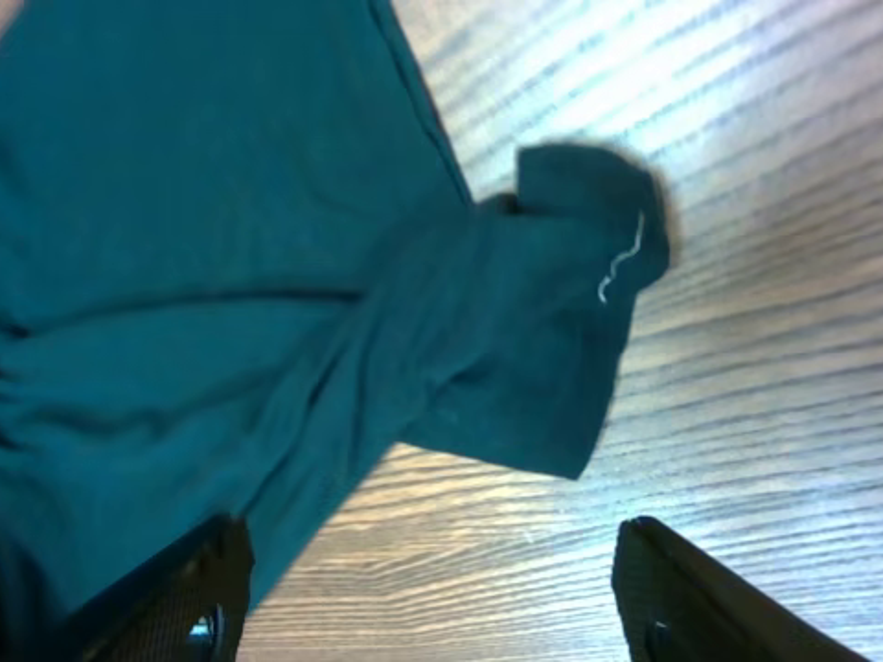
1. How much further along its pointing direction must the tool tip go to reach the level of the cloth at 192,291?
Roughly 19.7cm.
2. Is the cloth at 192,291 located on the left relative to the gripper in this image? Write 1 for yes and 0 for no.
1
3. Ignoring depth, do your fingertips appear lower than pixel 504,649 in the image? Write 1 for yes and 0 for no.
0.
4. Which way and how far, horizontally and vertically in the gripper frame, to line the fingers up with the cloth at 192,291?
11.7cm left, 3.2cm down.
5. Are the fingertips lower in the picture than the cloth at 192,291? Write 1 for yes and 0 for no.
1.
